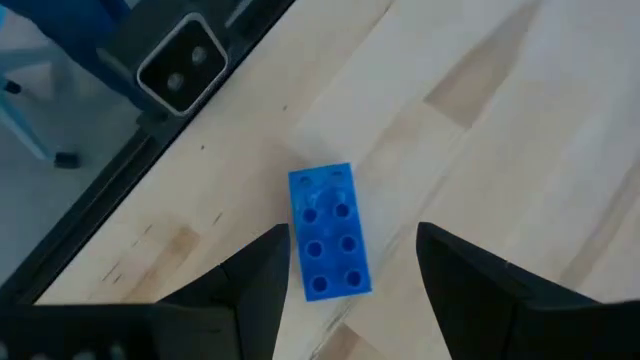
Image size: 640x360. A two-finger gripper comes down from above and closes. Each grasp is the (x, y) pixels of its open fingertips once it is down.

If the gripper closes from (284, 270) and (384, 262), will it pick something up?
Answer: Yes

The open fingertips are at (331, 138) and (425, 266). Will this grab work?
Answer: No

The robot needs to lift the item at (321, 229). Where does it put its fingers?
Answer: [[278, 238], [379, 223]]

